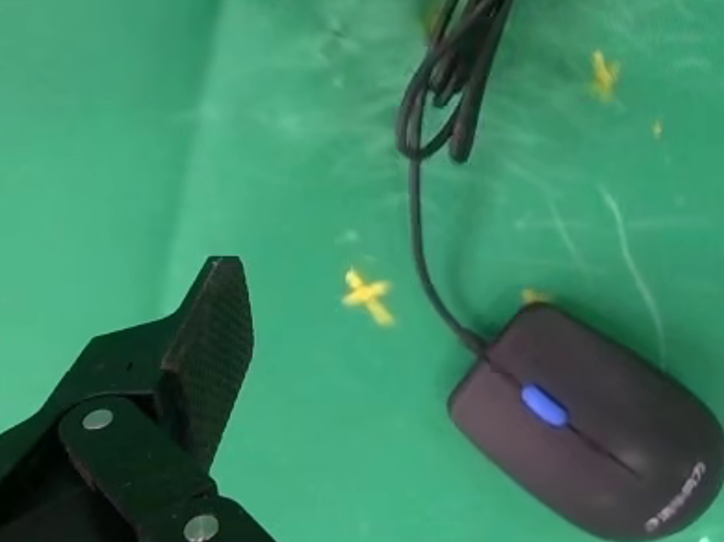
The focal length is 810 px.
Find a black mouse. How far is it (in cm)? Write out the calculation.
Position in the image: (596, 422)
Endpoints: (544, 504), (640, 359)
Span in pixels = sqrt((640 - 544)**2 + (504 - 359)**2) = 174 px
True span ~ 6.1 cm
Depth = focal length * true span / span in pixels = 810 * 6.1 / 174 = 28.4 cm
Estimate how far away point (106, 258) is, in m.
0.236
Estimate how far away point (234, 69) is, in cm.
22.7
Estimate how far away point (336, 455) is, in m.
0.276
